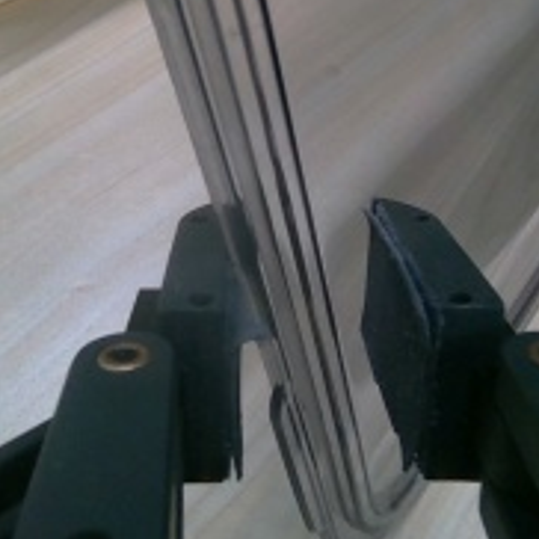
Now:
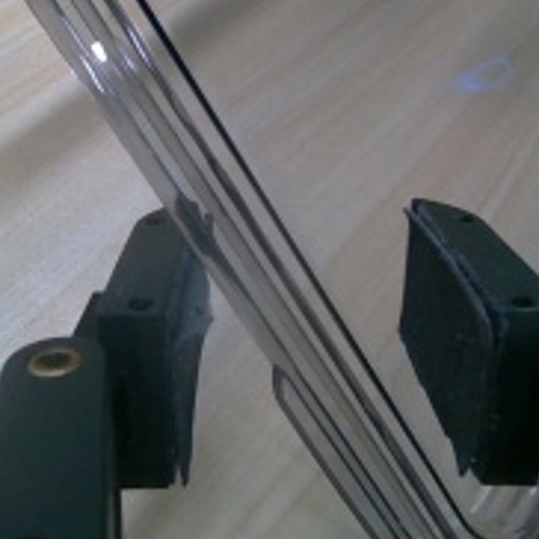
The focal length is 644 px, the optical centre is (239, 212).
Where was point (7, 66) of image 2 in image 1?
out of view
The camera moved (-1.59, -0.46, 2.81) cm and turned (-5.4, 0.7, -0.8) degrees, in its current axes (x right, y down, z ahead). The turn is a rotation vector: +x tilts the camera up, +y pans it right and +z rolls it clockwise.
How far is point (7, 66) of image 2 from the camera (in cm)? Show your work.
Match in image 1: out of view, so can't triangulate
Depth by eye: about 16.2 cm
